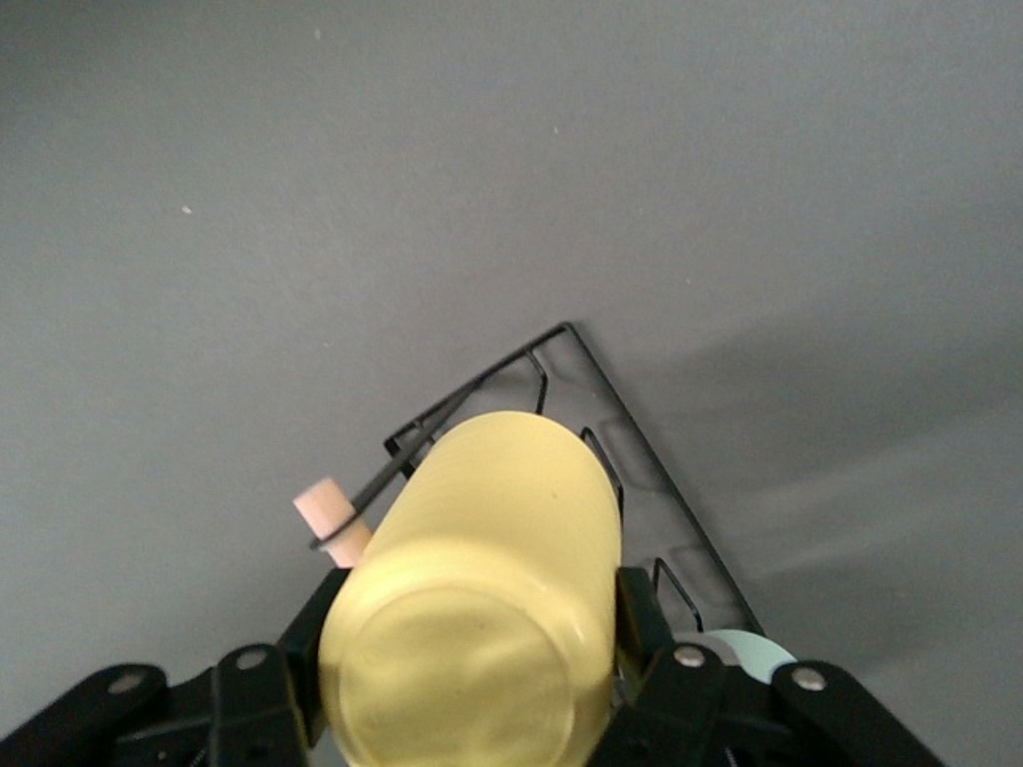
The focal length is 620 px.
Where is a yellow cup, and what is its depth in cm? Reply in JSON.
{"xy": [473, 615], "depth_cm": 11.2}
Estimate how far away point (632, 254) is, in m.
0.321
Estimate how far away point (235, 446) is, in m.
0.392
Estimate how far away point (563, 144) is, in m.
0.313
